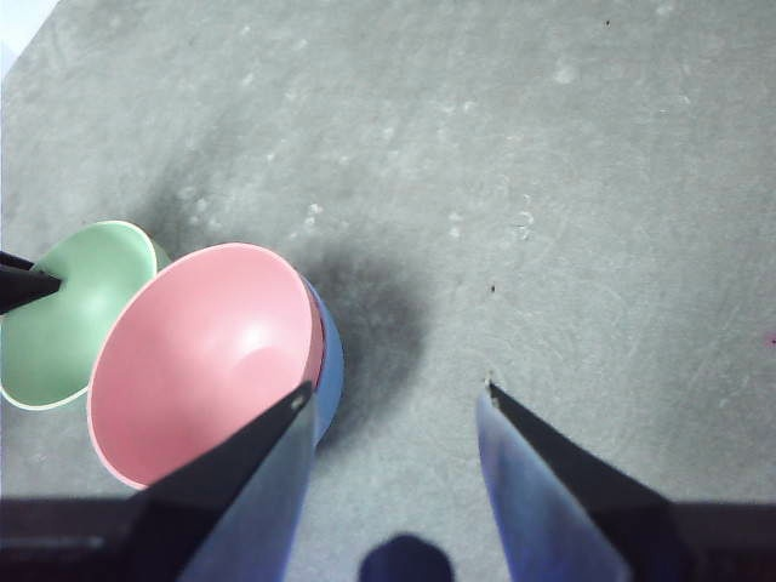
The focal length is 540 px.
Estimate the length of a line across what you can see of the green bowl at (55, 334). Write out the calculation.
Physical size ~ 14.5 cm
Opposite edges: (11, 402), (128, 223)
Size in pixels = sqrt((128 - 11)**2 + (402 - 223)**2) = 214 px
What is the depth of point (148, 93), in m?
0.607
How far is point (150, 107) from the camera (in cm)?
59.5
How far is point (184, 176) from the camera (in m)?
0.527
